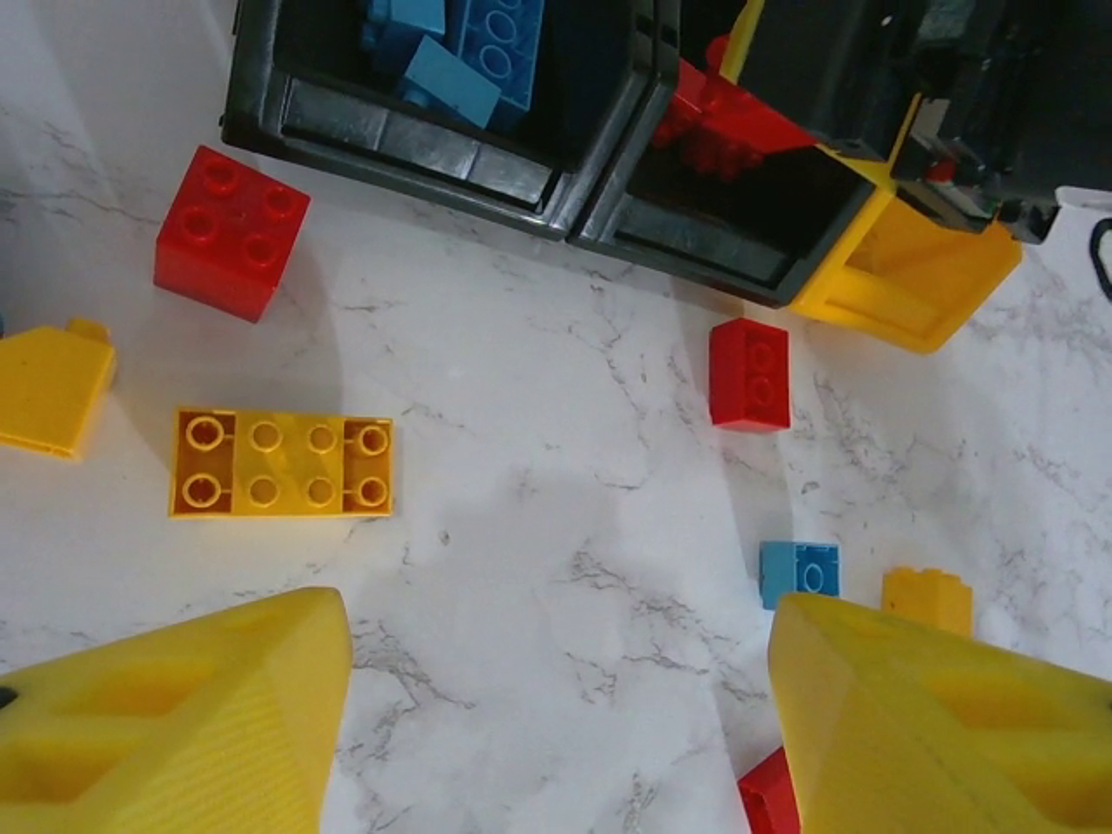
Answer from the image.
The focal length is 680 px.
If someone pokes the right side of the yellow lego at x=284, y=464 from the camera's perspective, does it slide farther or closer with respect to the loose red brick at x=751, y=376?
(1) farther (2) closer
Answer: 1
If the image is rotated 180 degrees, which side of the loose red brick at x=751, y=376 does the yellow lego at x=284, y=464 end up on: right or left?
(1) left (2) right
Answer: 2
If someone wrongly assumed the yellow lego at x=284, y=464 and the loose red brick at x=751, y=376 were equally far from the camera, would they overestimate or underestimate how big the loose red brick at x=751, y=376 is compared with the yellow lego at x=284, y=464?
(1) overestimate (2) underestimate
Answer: 2
